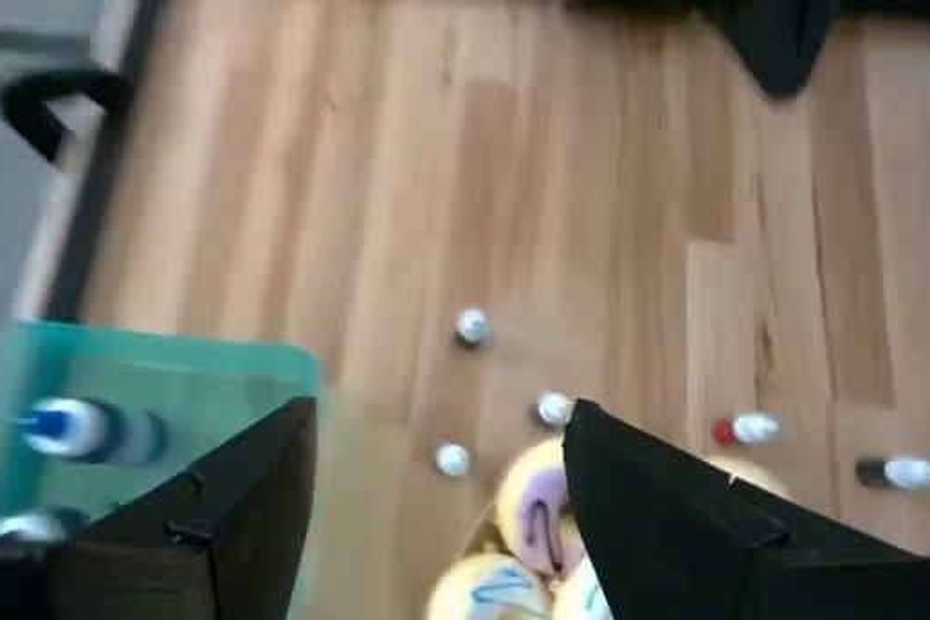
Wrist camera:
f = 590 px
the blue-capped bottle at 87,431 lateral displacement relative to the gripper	Left: 6.4 inches.
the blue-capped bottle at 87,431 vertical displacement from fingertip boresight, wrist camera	Down: 3.5 inches.
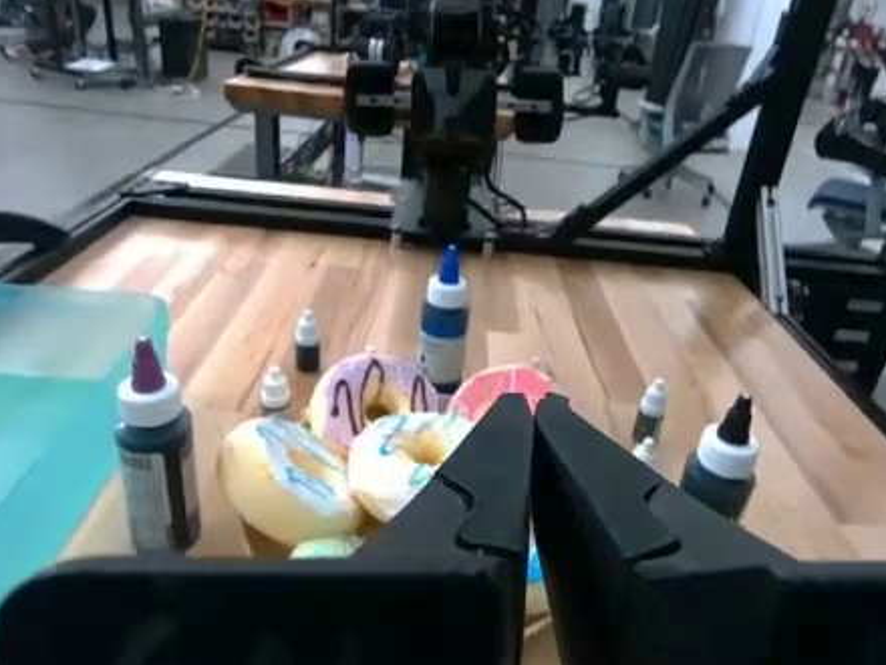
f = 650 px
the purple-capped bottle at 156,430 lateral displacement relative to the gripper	Left: 6.7 inches.
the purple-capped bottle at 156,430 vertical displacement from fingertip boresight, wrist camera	Down: 4.2 inches.
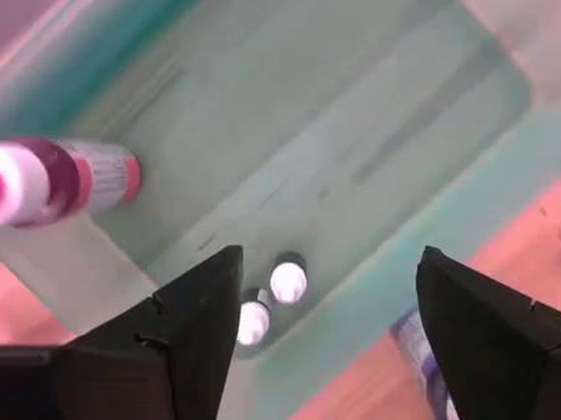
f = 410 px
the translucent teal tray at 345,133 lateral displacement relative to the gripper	Right: 0.6 inches.
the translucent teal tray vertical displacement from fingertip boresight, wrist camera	Up: 0.5 inches.
